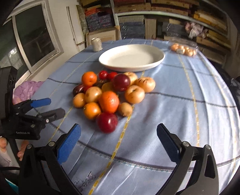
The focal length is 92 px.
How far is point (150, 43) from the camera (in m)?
0.505
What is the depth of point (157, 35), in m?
1.093
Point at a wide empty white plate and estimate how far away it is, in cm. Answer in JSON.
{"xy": [132, 57], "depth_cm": 36.2}
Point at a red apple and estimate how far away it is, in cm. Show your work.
Pixel: (107, 122)
Edge pixels: (96, 121), (117, 124)
Span in the image = √((117 - 96)² + (124 - 121)²) = 21 px
Actual span ≈ 3.7 cm
Distance from the camera = focal length × actual span / span in the image = 92 × 3.7 / 21 = 16.2 cm
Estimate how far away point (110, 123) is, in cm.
15.1
